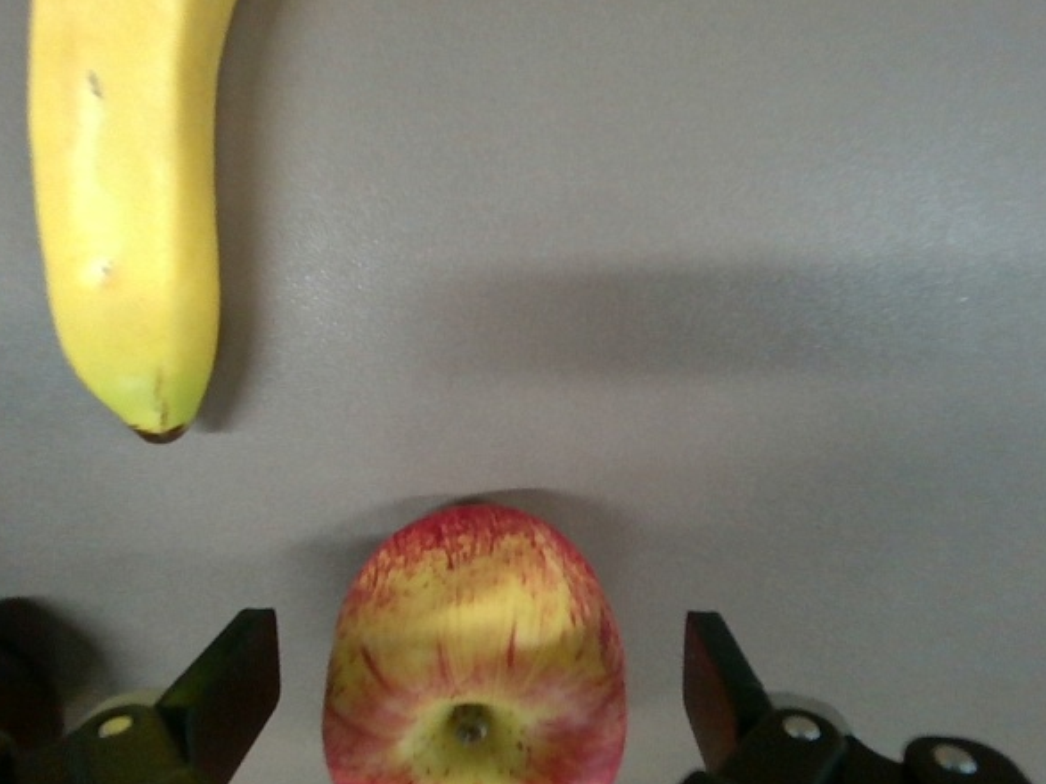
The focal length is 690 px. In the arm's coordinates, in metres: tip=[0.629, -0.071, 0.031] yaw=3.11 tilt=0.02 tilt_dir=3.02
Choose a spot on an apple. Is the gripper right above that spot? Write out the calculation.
Apple: pixel (476, 688)
Going straight down, the gripper lands at: (480, 650)
Offset right in the image ≈ 0.000 m
Offset up in the image ≈ 0.007 m (measured in the arm's xy plane; from this camera angle, the point appears below the landing spot)
Image right, in the arm's axes = (cos(yaw), sin(yaw)) = (cos(3.11), sin(3.11)) = (-1.000, 0.032)
Image up, in the arm's axes = (-sin(yaw), cos(yaw)) = (-0.032, -1.000)
Move = offset right × image right + offset up × image up = 0.000 × (-1.000, 0.032) + 0.007 × (-0.032, -1.000) = (0.000, -0.007) m
New position = tip + move = (0.629, -0.071) + (0.000, -0.007) = (0.629, -0.078) m
Length of the move = √(0.000² + (-0.007)²) = 0.007 m
Lined up (within 0.02 m)? 0.007 < 0.02, so yes
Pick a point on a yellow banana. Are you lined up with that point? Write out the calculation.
Yellow banana: pixel (129, 25)
Going straight down, the gripper lands at: (480, 650)
Offset right in the image ≈ -0.071 m
Offset up in the image ≈ 0.142 m
Image right, in the arm's axes = (cos(yaw), sin(yaw)) = (cos(3.11), sin(3.11)) = (-1.000, 0.032)
Image up, in the arm's axes = (-sin(yaw), cos(yaw)) = (-0.032, -1.000)
Move = offset right × image right + offset up × image up = -0.071 × (-1.000, 0.032) + 0.142 × (-0.032, -1.000) = (0.066, -0.144) m
New position = tip + move = (0.629, -0.071) + (0.066, -0.144) = (0.695, -0.215) m
Length of the move = √(0.066² + (-0.144)²) = 0.158 m
Lined up (within 0.02 m)? 0.158 ≥ 0.02, so no
